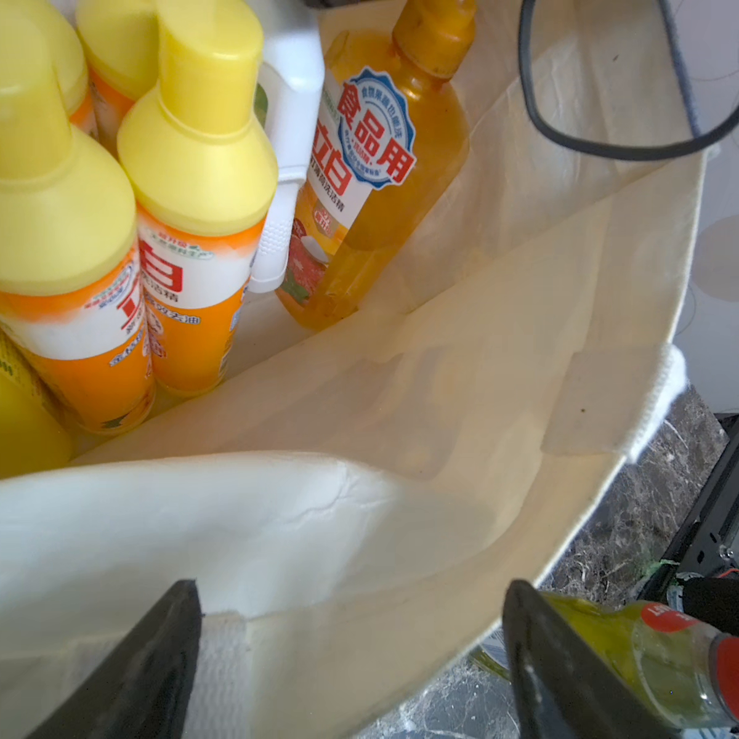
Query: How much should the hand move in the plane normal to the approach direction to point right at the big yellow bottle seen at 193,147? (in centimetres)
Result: Left 4.8 cm; up 8.7 cm
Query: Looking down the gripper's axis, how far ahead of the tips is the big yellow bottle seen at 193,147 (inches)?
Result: Approx. 3.1 in
